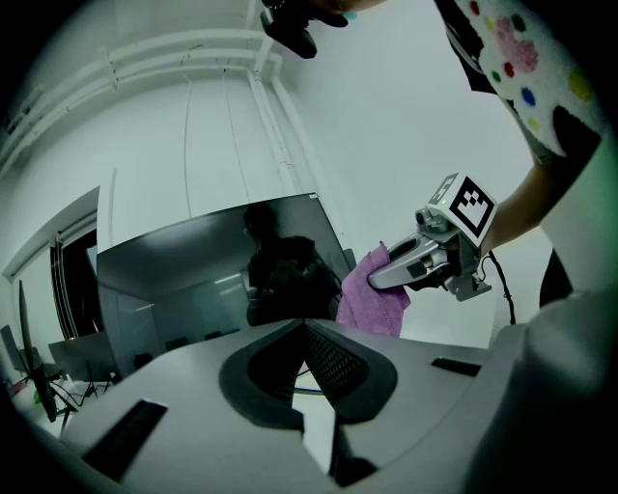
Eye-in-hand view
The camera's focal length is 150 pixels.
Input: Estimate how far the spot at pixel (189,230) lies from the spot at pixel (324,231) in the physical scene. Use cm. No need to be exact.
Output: 32 cm
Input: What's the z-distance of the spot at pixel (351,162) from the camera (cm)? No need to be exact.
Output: 83 cm
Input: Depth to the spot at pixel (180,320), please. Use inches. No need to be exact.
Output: 8 in
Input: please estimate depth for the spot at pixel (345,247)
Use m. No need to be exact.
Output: 0.81 m
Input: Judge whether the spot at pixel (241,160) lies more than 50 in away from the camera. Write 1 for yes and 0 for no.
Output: 0
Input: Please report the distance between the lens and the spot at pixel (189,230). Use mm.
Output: 269 mm
